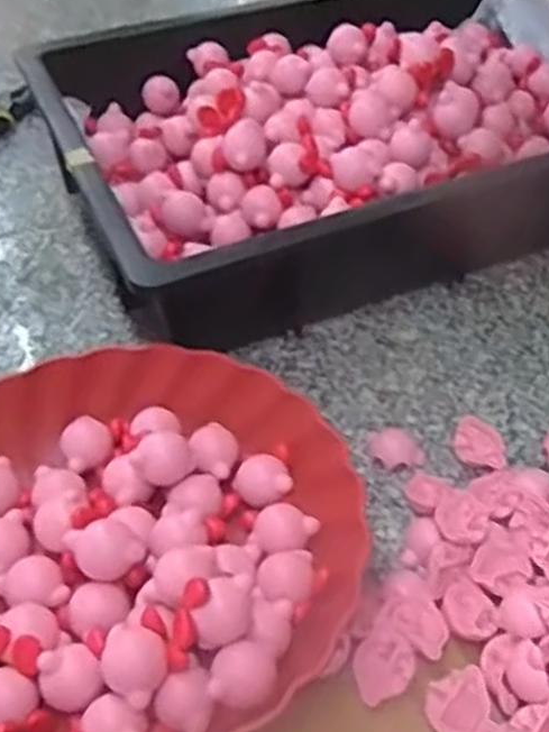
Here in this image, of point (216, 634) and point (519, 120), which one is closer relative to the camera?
point (216, 634)

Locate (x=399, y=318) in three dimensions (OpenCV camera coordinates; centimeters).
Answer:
(8.5, -3.3, 59.8)

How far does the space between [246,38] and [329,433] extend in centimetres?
40.3

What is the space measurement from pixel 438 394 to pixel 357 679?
0.20m

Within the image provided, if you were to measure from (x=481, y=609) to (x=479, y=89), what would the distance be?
396mm

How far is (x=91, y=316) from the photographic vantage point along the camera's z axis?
607mm

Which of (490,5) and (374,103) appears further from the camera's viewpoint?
(490,5)

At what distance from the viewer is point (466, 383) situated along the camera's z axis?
55.5cm

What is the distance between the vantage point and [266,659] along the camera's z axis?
1.327 ft

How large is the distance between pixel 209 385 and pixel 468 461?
0.515 feet

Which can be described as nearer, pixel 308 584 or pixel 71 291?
pixel 308 584

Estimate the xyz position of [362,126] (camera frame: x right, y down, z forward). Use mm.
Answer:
(61, -166, 606)

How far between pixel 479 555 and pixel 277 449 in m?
0.12

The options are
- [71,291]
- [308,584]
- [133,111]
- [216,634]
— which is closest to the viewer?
[216,634]

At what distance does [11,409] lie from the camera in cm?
50.2

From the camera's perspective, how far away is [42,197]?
0.71 meters

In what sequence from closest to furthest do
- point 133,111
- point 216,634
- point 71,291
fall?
point 216,634, point 71,291, point 133,111

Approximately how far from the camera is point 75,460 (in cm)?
49.5

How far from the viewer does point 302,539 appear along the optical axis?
45.6 centimetres

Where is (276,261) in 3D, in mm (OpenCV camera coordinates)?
(2, -64, 535)

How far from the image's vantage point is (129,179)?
0.64 meters

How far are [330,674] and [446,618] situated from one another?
2.45 inches

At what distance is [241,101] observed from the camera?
62.3 cm
